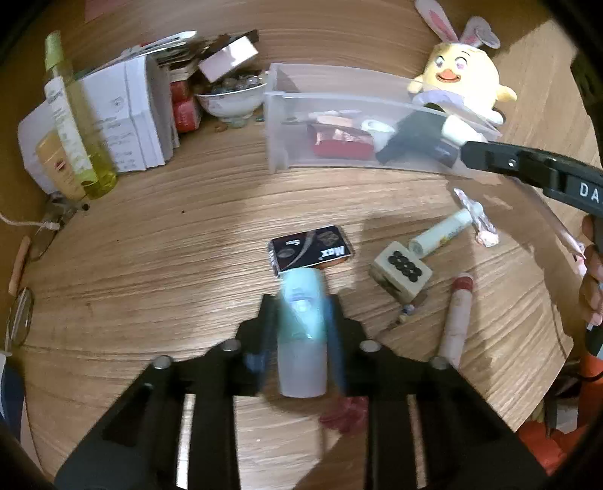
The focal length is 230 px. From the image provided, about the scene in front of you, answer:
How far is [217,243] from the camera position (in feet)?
0.52

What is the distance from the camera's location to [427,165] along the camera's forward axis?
0.21m

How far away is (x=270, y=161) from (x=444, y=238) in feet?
0.52

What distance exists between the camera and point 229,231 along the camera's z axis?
0.538 ft

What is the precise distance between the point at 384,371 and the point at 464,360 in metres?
0.10

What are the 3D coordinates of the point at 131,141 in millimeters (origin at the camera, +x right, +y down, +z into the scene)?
(-184, -111, 182)

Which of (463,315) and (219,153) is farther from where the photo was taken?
(219,153)

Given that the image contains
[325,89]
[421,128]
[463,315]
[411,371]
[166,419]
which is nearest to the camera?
[166,419]

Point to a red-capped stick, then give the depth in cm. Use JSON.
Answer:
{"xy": [457, 320], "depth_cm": 11.0}

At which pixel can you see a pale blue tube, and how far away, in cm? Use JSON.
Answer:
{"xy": [301, 332], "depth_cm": 10.6}

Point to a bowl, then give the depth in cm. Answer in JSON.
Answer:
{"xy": [229, 99], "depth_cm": 23.4}

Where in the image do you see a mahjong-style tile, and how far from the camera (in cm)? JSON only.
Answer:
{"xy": [399, 269], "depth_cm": 12.8}

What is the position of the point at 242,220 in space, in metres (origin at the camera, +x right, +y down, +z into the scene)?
(-0.045, -0.018, 0.171)

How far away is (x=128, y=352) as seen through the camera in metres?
0.10

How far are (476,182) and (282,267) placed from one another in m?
0.26

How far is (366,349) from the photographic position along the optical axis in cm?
7.3

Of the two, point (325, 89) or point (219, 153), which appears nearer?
point (219, 153)

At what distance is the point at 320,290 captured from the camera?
0.12 m

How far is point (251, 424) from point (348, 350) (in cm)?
6.9

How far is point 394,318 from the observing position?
12.7cm

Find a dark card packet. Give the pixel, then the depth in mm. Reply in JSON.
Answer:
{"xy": [312, 250], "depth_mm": 147}

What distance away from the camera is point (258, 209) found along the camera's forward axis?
7.02 inches

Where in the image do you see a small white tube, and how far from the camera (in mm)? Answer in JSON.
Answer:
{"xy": [440, 233], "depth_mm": 149}
